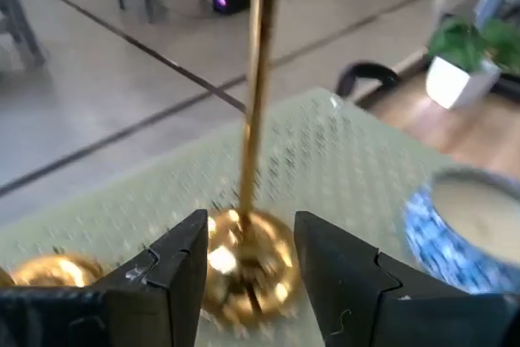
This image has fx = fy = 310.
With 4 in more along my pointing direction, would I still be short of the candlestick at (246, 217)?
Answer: No.
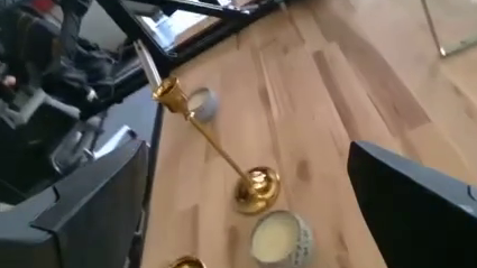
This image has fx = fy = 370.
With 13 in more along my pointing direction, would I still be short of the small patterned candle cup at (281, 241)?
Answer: No.
